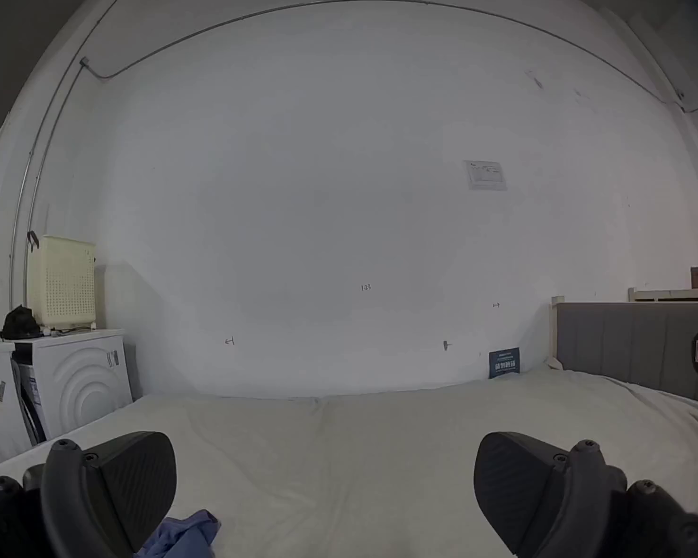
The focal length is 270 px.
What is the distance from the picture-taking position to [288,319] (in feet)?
3.777

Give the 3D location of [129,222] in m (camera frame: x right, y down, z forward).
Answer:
(-1.267, -0.369, 1.214)

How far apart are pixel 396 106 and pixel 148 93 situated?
1743 millimetres

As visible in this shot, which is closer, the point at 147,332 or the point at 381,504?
the point at 381,504

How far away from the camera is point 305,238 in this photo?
1187mm

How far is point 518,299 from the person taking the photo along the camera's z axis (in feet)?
3.786

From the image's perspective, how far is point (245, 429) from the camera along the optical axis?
28.21 inches

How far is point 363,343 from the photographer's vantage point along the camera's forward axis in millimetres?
1137

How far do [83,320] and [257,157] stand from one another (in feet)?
4.220

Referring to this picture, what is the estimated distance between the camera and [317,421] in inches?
31.26

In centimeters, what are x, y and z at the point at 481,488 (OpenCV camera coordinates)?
(5.0, 7.2, 6.9)

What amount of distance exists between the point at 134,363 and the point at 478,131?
2297 mm

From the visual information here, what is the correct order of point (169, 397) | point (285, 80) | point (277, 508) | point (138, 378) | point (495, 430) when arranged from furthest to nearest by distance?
point (285, 80), point (138, 378), point (169, 397), point (495, 430), point (277, 508)

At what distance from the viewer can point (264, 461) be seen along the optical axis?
53.8 cm

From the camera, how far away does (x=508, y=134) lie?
123.9cm

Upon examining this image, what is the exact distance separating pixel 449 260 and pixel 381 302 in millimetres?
364

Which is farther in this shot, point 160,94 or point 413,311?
point 160,94

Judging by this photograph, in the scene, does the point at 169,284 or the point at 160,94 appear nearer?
the point at 169,284

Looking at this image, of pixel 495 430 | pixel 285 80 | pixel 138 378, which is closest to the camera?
pixel 495 430

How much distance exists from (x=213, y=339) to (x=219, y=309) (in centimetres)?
14.8

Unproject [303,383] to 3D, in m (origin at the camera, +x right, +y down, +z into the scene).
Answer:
(-0.198, 0.462, 1.117)

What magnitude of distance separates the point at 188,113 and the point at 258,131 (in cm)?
55.8

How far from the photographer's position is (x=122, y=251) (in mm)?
1199
